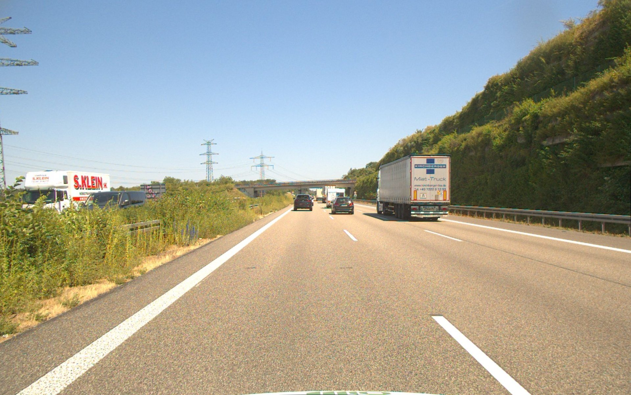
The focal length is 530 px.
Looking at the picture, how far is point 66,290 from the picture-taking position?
847 centimetres

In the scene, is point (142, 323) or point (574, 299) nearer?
point (142, 323)

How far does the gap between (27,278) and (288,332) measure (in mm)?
3722

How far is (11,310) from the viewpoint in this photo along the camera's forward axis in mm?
6749

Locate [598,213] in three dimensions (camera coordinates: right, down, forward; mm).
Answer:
(12204, 811, 23314)

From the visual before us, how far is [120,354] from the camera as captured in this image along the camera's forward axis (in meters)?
5.11

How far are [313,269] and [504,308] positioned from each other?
481cm

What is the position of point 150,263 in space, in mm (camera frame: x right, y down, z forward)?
(-3866, 1490, 12052)

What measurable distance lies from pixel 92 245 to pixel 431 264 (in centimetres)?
729

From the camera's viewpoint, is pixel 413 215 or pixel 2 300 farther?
pixel 413 215

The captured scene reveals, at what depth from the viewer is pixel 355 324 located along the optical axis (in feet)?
21.1

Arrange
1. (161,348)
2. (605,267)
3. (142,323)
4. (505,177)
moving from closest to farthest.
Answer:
(161,348)
(142,323)
(605,267)
(505,177)

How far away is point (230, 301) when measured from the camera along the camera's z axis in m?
7.72

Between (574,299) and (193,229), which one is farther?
(193,229)

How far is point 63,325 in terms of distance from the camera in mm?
6317

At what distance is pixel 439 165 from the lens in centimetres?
3237

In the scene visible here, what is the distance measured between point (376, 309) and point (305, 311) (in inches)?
39.1

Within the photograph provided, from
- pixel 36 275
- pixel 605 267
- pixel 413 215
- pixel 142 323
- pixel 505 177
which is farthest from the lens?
pixel 505 177

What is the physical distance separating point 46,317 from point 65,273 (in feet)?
8.17

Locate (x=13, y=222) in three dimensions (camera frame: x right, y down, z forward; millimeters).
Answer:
(-4429, 390, 7648)

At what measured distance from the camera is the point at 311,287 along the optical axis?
8910 millimetres

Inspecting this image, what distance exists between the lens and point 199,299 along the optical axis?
804cm

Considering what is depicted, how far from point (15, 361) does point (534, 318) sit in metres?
5.87
